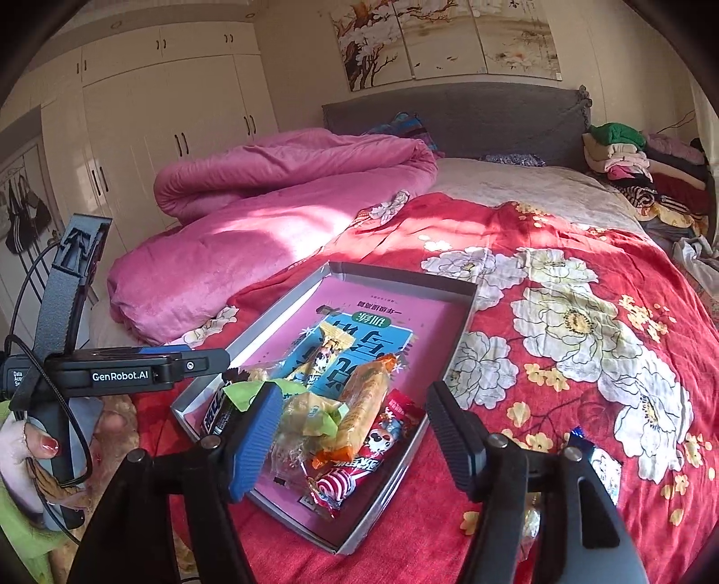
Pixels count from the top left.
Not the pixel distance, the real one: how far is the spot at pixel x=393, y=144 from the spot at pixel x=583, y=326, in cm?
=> About 83.5 cm
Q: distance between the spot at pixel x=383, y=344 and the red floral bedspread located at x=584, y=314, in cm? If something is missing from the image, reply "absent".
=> About 25.1 cm
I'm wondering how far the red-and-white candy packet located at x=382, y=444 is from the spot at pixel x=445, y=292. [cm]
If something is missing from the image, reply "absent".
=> About 21.0 cm
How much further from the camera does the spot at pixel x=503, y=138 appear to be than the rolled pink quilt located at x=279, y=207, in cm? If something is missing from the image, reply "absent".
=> About 79.9 cm
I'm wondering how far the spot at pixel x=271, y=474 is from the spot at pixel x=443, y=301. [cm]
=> About 26.5 cm
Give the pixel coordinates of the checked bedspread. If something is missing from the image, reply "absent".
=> absent
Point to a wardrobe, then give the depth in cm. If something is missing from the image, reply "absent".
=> x=170, y=112, 142.8 cm
